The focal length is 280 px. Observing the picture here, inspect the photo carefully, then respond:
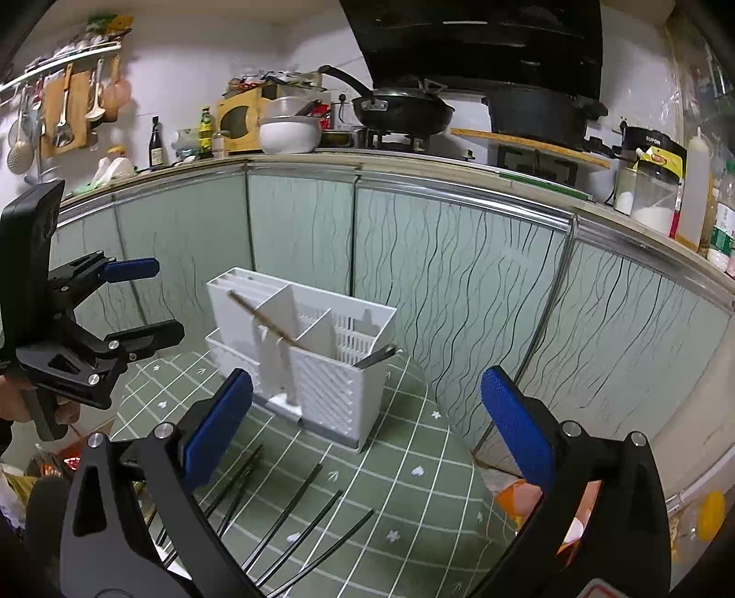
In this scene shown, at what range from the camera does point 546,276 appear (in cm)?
41.9

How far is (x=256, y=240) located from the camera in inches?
35.71

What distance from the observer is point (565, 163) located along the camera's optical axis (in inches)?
21.43

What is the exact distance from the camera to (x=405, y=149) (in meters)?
0.81

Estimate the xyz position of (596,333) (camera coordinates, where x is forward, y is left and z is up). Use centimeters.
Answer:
(37.5, -41.2, -7.0)

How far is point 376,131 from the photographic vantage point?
2.770 ft

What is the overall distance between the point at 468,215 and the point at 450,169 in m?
0.09

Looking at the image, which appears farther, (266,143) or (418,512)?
(266,143)

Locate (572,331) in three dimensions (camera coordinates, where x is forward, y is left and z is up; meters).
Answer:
(0.405, -0.373, -0.067)

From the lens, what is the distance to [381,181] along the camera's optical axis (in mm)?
556

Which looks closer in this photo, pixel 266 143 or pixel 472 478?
pixel 472 478

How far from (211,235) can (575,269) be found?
0.95 meters

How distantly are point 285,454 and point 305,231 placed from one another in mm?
573

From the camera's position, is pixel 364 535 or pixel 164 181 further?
pixel 164 181

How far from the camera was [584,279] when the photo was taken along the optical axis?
36.5 centimetres

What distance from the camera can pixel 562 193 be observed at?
364mm

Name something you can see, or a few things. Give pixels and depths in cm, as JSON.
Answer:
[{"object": "utensil holder", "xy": [322, 368], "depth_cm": 26.6}]

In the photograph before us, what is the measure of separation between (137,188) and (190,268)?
313mm
